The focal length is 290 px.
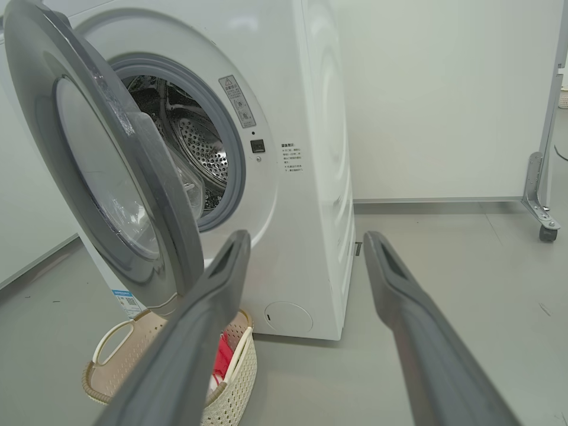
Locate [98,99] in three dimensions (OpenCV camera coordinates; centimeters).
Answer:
(-16.3, -10.0, 26.4)

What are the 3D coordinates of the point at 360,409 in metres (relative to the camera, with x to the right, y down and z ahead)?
(0.137, 0.352, 0.487)

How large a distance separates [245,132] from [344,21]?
577 mm

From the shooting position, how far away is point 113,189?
1.880ft

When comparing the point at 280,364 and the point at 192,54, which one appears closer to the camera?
the point at 192,54

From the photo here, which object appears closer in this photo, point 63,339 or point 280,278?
point 280,278

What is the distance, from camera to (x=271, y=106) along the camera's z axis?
42.8 cm

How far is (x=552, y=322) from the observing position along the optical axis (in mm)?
553

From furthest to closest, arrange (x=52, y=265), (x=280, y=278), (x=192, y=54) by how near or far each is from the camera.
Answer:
(x=52, y=265), (x=280, y=278), (x=192, y=54)

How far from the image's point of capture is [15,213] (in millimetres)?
1100

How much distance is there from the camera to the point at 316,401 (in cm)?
51.7

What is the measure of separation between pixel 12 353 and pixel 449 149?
4.671ft

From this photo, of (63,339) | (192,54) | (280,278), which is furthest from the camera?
(63,339)

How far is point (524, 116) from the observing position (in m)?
0.782

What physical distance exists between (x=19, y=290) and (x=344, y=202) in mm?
1324

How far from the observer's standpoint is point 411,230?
0.999m

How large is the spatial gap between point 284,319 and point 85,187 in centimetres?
47.8

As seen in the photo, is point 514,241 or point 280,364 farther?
point 514,241

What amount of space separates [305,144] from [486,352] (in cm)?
53.7

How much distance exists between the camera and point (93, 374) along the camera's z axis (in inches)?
20.10

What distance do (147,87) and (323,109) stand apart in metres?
0.303

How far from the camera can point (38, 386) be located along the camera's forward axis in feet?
2.165

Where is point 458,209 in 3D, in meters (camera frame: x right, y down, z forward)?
(0.650, -0.015, 1.060)
